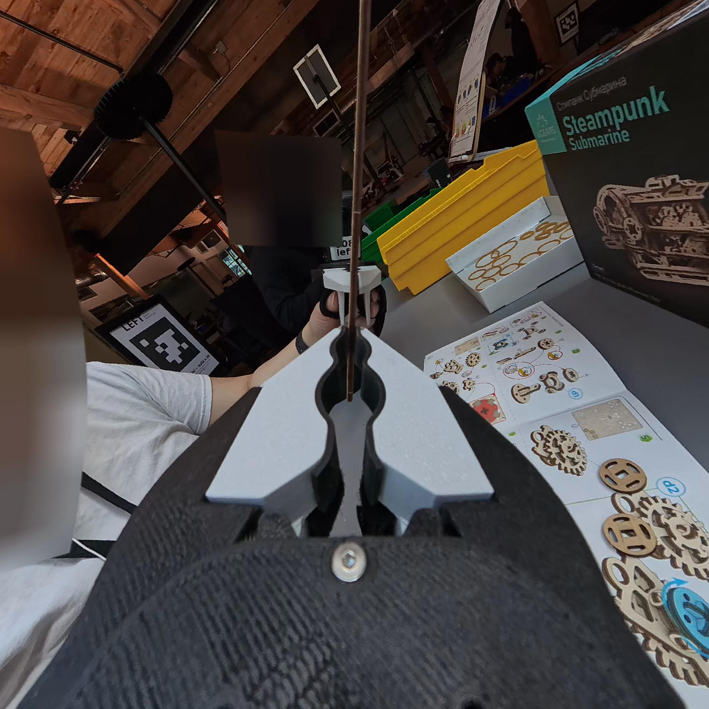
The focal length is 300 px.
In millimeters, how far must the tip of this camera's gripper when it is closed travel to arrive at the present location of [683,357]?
218

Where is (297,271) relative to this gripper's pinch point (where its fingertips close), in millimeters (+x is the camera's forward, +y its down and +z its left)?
(928, -289, 207)

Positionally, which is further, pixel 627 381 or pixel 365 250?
pixel 365 250

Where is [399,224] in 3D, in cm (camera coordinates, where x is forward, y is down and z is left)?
(68.1, -29.8, -10.4)

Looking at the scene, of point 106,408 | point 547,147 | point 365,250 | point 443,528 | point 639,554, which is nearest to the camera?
point 443,528

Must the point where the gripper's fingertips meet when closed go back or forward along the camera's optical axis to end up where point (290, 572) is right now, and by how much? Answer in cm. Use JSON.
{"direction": "back", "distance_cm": 10.4}

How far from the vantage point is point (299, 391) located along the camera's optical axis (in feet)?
0.306

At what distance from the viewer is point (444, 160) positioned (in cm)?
108.3

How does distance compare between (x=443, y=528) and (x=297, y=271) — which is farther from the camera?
(x=297, y=271)

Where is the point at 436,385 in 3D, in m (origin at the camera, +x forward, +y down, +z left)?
(0.095, 0.010, -0.026)

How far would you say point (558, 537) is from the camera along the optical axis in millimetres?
57

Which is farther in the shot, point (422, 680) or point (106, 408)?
point (106, 408)

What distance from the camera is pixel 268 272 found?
3.463ft

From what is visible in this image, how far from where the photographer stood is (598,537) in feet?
0.496

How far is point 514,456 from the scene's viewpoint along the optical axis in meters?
0.073

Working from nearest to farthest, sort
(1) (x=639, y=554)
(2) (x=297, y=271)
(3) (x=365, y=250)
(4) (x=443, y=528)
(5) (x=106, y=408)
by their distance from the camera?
1. (4) (x=443, y=528)
2. (1) (x=639, y=554)
3. (5) (x=106, y=408)
4. (3) (x=365, y=250)
5. (2) (x=297, y=271)

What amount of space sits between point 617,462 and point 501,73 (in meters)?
5.374

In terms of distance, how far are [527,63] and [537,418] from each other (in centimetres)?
535.7

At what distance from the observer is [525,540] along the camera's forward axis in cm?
5.7

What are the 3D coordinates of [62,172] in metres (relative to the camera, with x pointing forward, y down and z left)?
(3.432, -2.098, 3.372)

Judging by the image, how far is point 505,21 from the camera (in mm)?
3908

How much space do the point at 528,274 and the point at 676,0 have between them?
2.220 metres

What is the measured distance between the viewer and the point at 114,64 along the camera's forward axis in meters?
3.114

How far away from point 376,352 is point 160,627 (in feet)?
0.289

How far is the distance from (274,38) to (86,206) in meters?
3.738

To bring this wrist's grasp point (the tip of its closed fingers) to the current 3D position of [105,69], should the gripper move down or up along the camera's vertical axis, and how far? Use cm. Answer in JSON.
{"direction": "up", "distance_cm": 296.3}

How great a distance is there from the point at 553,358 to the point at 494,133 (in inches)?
174.34
